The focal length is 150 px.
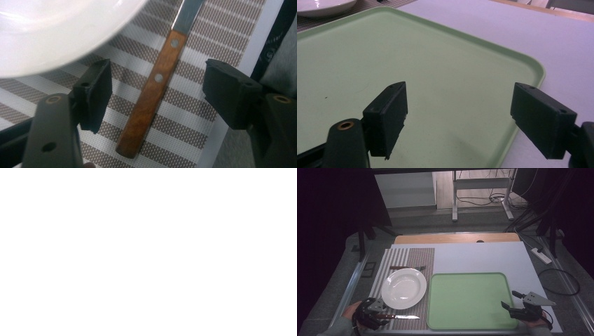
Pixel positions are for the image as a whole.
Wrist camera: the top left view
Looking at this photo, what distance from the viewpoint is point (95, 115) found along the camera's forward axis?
0.081m

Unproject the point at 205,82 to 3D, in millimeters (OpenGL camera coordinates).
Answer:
(38, 1, -101)

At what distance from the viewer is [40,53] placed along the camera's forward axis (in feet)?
0.301

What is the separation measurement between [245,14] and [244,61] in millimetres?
36

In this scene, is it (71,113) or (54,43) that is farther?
(54,43)

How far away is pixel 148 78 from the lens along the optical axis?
109 mm

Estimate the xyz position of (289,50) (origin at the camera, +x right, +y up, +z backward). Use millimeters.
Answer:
(209, 51, -224)

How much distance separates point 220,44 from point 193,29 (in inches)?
0.93

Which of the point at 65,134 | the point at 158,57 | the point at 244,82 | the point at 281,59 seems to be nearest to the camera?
the point at 65,134

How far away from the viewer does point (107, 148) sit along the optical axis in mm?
118

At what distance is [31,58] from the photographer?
0.091 metres

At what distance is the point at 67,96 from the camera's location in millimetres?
74

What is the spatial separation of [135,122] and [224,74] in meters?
0.065

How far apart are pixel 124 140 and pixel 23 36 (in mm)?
98

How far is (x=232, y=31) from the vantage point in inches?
4.59

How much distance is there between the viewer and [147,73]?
11.8 cm

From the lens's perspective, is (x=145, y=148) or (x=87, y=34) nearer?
(x=87, y=34)
